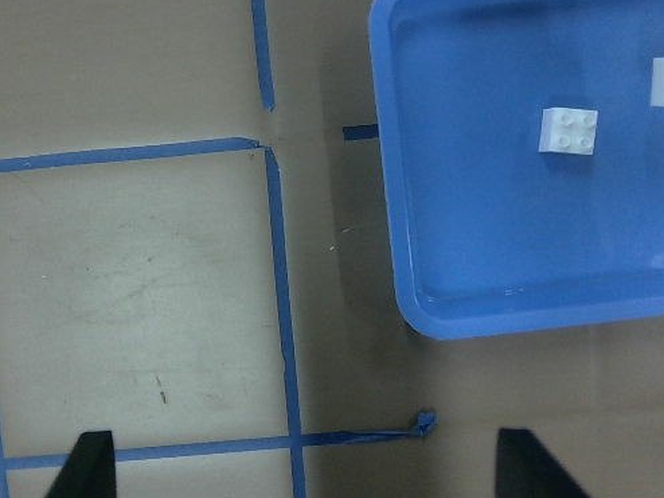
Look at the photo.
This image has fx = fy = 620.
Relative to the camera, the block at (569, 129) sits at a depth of 17.9 inches.
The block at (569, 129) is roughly 1.4 inches across.
